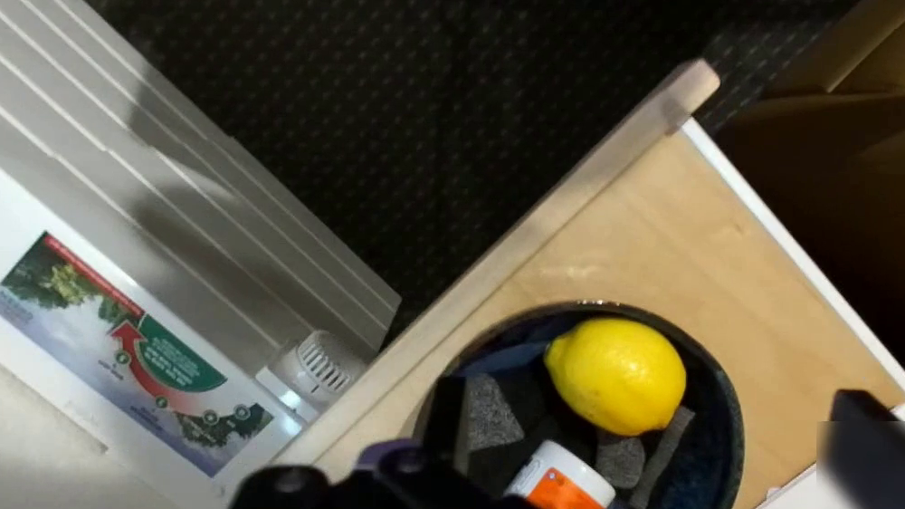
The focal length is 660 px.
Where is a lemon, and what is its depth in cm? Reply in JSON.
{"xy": [614, 365], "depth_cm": 34.3}
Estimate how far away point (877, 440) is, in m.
0.137
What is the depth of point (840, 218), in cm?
63.5
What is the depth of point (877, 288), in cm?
67.7
